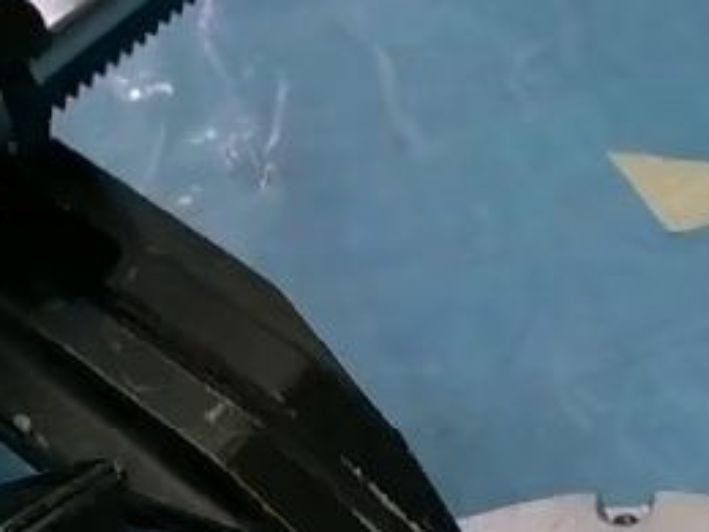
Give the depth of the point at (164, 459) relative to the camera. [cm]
It's about 10.8 cm away.
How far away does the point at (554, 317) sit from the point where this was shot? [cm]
Around 19.5 cm.
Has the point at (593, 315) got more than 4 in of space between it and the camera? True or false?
True.
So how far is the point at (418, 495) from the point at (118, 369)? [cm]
I'd say 3.3 cm.
